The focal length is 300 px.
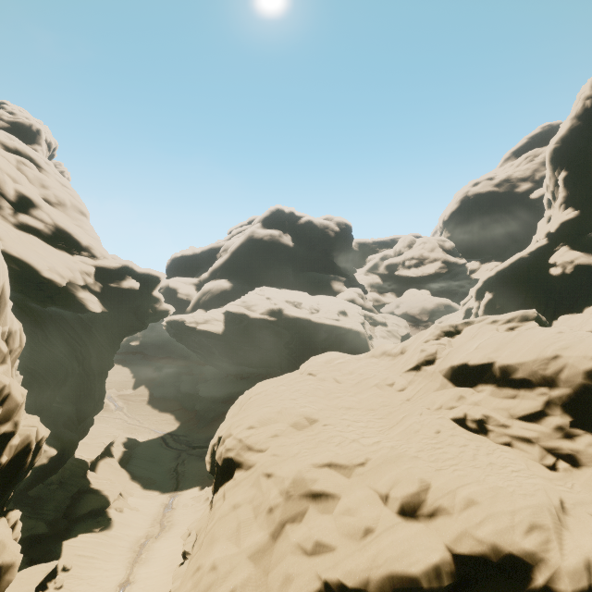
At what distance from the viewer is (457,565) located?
8.28m

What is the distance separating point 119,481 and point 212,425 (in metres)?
16.9

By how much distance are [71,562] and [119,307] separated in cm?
1984

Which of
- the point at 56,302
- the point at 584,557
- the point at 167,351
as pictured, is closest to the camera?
the point at 584,557

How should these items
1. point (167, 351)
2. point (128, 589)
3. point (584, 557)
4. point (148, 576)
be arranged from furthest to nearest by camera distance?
point (167, 351), point (148, 576), point (128, 589), point (584, 557)

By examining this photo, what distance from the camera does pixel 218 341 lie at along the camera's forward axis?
47.7m

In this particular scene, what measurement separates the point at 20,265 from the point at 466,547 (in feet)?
98.3

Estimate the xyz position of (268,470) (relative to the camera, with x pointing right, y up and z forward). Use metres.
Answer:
(-1.10, -7.05, 11.98)

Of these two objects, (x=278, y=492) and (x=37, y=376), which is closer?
(x=278, y=492)

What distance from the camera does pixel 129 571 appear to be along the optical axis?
17.9 m

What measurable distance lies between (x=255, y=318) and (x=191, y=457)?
20284 mm

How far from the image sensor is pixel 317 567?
8.82 meters

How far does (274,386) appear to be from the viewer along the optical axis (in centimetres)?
1920

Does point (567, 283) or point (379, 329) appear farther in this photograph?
point (379, 329)

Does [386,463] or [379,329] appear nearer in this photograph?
[386,463]

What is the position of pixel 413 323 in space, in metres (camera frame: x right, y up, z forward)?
(30.38, -7.03, 76.25)

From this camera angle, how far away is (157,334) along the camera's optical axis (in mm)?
68000

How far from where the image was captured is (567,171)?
3900cm

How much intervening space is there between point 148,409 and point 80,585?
3609 cm

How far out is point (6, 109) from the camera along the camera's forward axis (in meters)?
48.5

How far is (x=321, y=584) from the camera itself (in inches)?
335

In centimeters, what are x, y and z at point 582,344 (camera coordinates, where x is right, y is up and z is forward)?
(1212, -206, 1253)

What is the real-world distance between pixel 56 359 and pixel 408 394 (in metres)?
25.4
